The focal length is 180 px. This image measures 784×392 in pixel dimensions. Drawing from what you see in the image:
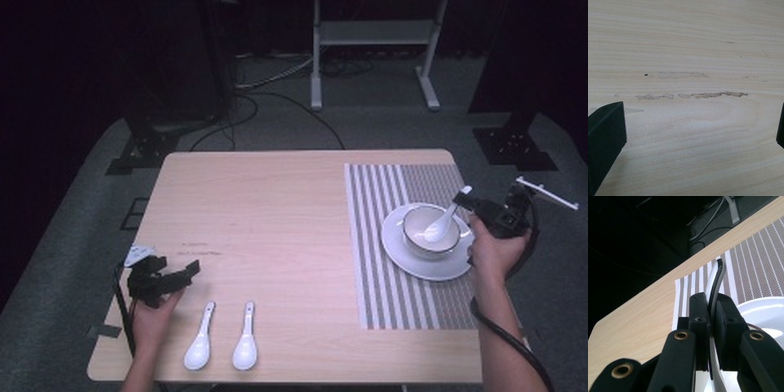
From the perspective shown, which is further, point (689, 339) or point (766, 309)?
point (766, 309)

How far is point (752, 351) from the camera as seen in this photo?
0.060 metres

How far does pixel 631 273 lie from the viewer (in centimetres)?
161.0

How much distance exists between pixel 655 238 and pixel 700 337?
5.277 feet

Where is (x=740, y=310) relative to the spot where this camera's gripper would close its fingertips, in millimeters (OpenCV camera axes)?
(62, 15, 127)

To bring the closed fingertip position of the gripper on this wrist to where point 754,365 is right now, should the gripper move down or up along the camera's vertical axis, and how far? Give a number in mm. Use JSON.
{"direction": "down", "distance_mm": 17}

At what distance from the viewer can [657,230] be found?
1.579 metres

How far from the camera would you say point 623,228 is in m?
1.445

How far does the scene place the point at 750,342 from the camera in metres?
0.065

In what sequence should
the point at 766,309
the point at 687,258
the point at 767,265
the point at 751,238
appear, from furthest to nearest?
the point at 687,258 → the point at 751,238 → the point at 767,265 → the point at 766,309

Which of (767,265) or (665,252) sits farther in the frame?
(665,252)

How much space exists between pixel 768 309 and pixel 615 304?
4.804ft

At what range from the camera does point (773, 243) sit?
0.928 ft

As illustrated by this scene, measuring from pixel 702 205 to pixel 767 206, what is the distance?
2.039 m

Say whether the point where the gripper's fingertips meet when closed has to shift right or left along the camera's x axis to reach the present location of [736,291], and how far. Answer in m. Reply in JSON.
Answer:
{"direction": "right", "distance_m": 0.072}

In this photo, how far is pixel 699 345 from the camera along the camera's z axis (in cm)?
7.8

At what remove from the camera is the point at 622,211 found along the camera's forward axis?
1.407 meters

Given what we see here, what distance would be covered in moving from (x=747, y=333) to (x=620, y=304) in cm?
158.2

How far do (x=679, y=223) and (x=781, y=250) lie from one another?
6.160 ft

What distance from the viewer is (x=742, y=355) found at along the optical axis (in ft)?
0.228

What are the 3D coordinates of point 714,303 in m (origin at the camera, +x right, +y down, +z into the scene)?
(0.016, 0.005, 0.096)

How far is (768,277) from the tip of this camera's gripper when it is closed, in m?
0.186

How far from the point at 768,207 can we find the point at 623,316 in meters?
0.491

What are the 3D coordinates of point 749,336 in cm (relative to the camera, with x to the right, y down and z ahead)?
(2.5, 1.6, 6.8)

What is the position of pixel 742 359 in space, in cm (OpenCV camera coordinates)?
(2.3, 2.6, 7.0)

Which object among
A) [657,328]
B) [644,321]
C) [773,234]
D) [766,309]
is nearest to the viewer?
[766,309]

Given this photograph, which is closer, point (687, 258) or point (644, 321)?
point (644, 321)
